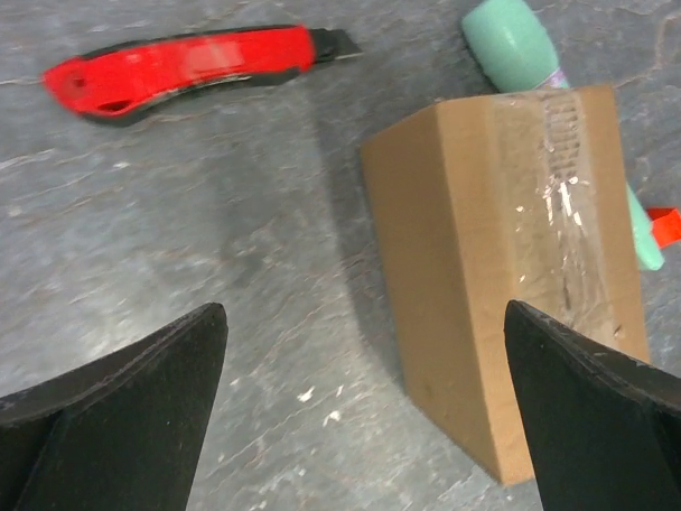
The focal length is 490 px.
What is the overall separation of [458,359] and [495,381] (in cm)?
2.3

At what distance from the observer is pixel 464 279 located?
0.209 metres

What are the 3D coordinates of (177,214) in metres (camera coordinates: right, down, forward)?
(-0.095, -0.024, 0.291)

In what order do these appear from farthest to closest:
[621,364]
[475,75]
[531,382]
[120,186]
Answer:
[475,75] > [120,186] > [531,382] > [621,364]

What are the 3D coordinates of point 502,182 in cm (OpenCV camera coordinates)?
(7.1, -3.2, 20.6)

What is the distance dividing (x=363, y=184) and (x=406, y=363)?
0.402 feet

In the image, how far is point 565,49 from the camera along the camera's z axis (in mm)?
347

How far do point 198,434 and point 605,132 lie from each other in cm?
21.3

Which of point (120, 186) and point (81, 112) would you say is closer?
point (81, 112)

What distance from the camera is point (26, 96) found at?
269 millimetres

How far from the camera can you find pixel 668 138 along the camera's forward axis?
37.6 cm

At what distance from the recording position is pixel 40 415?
0.071m

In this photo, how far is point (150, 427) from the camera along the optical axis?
0.329 ft

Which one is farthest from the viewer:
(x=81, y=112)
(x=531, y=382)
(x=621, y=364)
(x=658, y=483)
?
(x=81, y=112)

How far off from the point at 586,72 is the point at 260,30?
243mm

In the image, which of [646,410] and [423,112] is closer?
[646,410]

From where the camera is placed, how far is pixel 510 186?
207 mm

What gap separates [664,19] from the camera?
0.367 m

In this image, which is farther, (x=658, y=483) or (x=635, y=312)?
(x=635, y=312)

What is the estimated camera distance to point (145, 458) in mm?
97

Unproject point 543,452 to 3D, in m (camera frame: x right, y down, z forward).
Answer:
(0.049, 0.047, 0.114)

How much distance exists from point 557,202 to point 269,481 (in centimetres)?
24.5

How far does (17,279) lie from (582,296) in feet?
0.968
